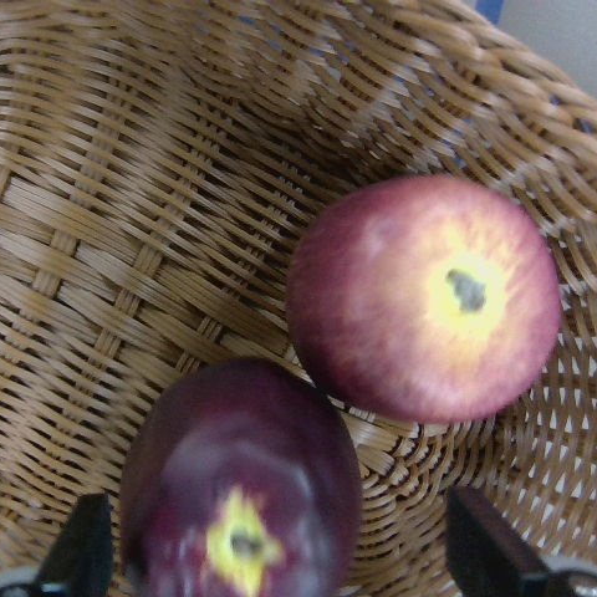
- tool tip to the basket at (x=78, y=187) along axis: 5.9 cm
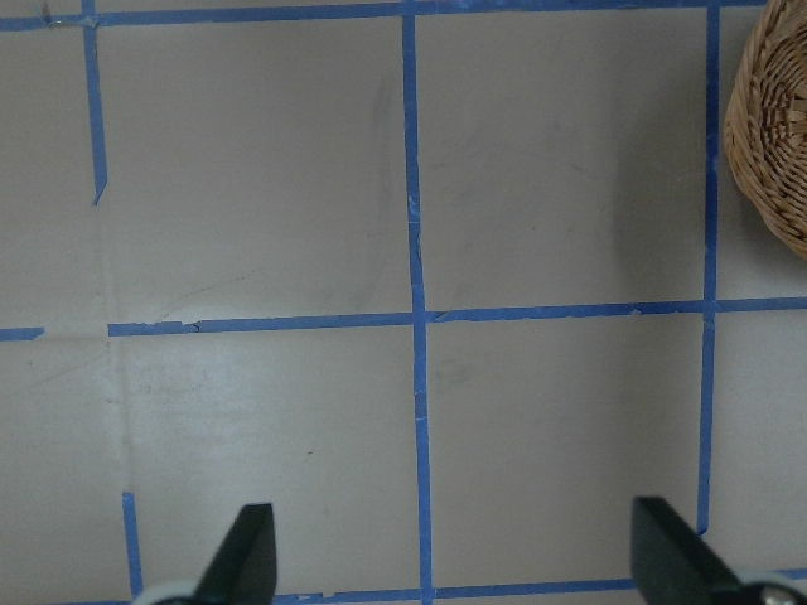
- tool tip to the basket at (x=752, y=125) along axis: 24.5 cm
